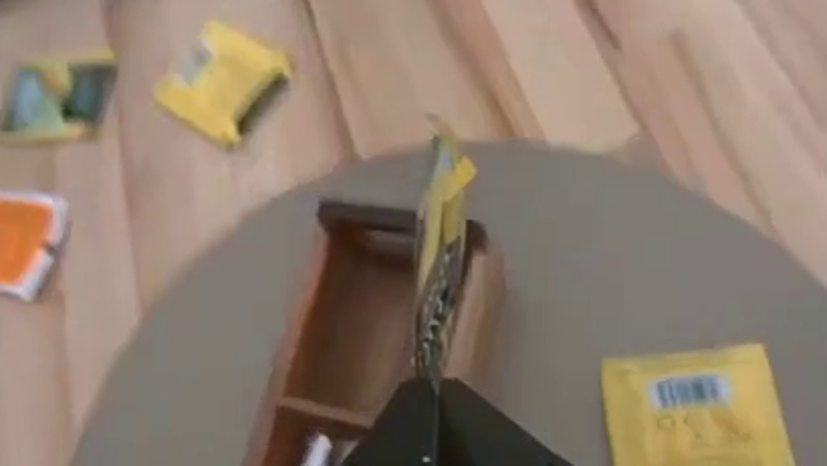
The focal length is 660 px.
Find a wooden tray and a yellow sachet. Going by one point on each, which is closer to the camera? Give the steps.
Wooden tray: pixel (341, 366), depth ~ 29.3 cm
Yellow sachet: pixel (704, 464), depth ~ 25.2 cm
Compare the depths: 25.2 < 29.3
Answer: yellow sachet
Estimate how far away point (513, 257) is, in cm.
30.8
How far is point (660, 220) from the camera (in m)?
0.296
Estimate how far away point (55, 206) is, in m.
0.393
